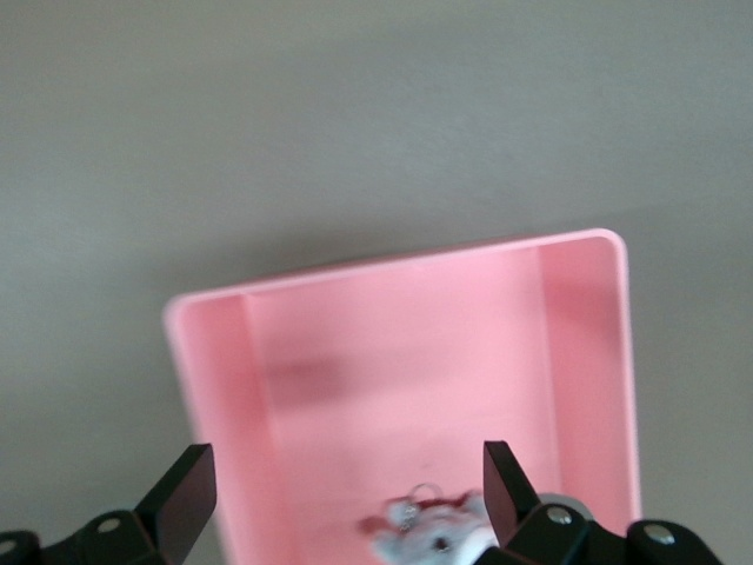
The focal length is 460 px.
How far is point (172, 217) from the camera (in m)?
0.320
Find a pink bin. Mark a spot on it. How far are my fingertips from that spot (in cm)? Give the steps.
Where the fingertips would meet: pixel (349, 450), depth ≈ 16.4 cm
Pink bin: pixel (212, 389), depth ≈ 27.1 cm
Forward = object depth - fingertip depth = 27.1 - 16.4 = 10.7 cm
Right of the fingertips ≈ -8.9 cm
Down from the fingertips ≈ 0.3 cm
Total distance = √(forward² + right² + down²) = √(10.7² + (-8.9)² + 0.3²) = 13.9 cm
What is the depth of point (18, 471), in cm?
35.4
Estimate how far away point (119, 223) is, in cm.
32.0
